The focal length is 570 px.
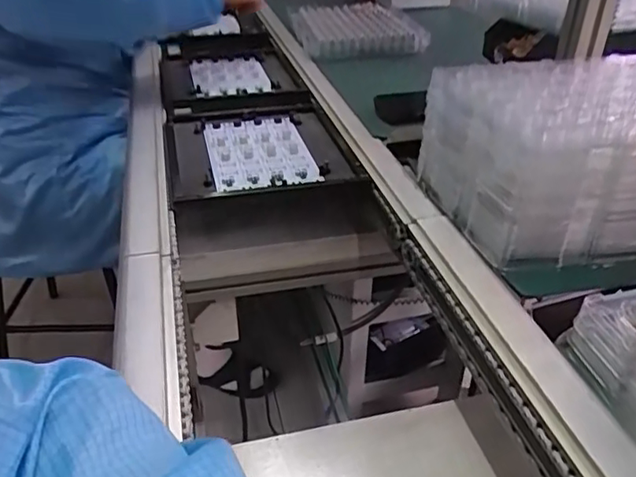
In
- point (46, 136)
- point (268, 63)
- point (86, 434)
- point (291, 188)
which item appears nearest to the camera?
point (86, 434)

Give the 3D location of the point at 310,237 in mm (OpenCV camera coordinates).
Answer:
(-10, -2, 771)

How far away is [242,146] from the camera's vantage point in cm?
78.4

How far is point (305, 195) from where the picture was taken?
2.235 feet

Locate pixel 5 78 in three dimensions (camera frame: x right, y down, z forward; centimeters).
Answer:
(-49.7, -25.5, 91.4)

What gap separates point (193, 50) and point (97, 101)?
19.7 cm

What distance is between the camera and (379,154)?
0.794 meters

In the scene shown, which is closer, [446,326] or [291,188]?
[446,326]

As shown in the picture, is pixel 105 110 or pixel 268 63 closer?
pixel 105 110

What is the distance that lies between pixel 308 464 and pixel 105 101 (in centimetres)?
76.5

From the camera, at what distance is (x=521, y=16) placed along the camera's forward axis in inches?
33.02

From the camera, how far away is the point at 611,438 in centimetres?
38.1

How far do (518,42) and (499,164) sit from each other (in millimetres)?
534

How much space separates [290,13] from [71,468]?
1.350 metres

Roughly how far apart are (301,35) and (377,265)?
0.691 m

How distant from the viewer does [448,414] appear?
0.531 metres

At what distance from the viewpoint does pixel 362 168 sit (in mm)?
712

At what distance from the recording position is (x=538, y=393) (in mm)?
423

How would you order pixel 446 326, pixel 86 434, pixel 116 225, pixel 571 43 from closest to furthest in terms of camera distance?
pixel 86 434, pixel 446 326, pixel 571 43, pixel 116 225

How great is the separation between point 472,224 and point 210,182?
301 mm

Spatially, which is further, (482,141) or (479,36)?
(479,36)

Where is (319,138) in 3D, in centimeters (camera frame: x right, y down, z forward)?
(0.3, -14.1, 80.7)

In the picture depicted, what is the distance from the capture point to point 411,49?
1.194m
